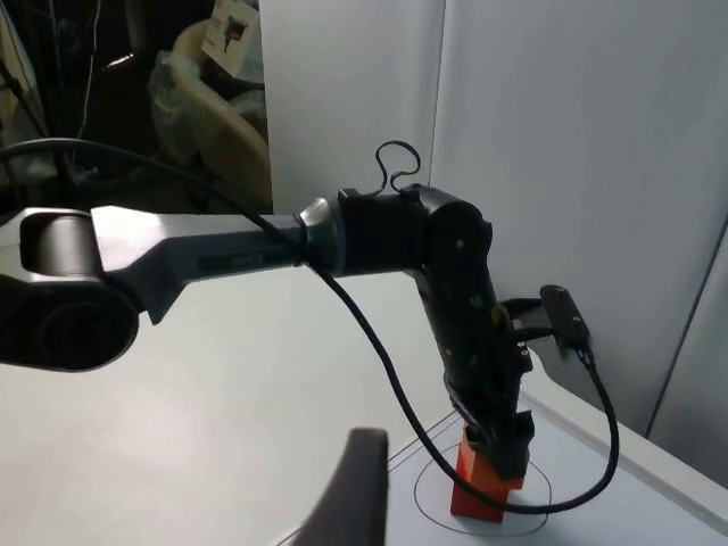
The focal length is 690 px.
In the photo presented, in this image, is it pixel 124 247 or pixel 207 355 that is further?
pixel 207 355

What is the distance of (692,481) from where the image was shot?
717 millimetres

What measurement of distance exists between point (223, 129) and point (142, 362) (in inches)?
48.93

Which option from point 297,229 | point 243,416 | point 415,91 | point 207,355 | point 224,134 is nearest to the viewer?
point 297,229

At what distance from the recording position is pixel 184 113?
203.5cm

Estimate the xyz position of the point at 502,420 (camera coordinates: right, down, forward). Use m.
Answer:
(0.108, 0.099, 0.538)

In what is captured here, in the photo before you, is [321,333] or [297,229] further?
[321,333]

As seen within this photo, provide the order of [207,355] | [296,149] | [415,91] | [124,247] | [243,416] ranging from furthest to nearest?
[296,149] → [415,91] → [207,355] → [243,416] → [124,247]

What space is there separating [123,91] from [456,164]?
2452 mm

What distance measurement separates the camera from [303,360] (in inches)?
33.68

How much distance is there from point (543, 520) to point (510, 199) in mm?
396

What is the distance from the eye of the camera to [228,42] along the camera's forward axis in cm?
197.2

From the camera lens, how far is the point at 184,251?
38.8cm

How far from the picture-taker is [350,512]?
0.289ft

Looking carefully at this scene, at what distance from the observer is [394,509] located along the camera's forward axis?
67.3cm

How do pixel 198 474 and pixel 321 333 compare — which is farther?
pixel 321 333

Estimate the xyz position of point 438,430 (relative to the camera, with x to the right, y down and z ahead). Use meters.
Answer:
(0.083, 0.151, 0.760)

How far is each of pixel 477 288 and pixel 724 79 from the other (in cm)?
33.8

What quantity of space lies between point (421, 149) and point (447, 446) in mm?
428

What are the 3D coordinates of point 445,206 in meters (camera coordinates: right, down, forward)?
(0.054, -0.057, 0.456)

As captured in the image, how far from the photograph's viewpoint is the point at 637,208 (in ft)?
2.431

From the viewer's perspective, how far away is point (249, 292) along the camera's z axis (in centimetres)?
97.0

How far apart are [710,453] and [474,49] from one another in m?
0.538
